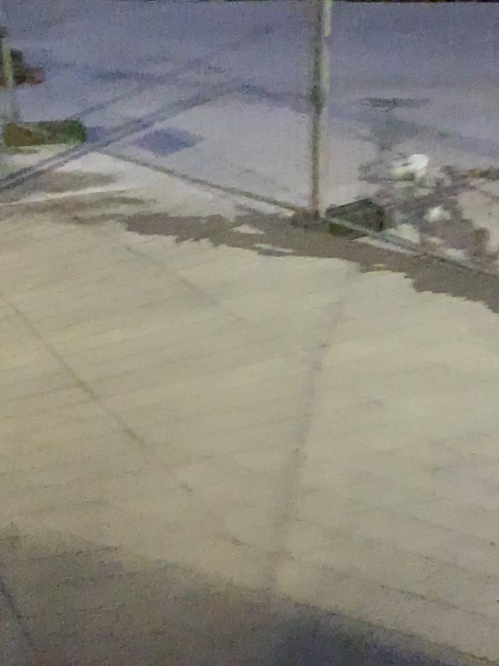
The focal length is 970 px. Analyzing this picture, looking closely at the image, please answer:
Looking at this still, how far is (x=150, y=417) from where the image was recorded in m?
3.41

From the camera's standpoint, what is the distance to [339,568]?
8.07 feet

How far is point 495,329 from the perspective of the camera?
163 inches

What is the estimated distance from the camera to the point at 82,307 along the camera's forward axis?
4589 mm

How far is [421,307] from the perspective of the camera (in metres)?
4.43

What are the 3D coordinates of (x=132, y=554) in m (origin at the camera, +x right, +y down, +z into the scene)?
(-0.31, 0.58, 2.56)

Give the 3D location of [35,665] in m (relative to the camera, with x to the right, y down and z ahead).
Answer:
(-0.47, 0.73, 2.13)

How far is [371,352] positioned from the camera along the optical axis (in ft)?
12.9

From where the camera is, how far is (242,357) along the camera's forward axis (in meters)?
3.91

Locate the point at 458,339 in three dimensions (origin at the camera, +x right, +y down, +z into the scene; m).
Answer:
(0.88, 0.03, 4.04)

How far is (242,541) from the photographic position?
102 inches

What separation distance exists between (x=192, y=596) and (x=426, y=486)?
0.85m

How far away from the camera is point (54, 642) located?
2.21 meters
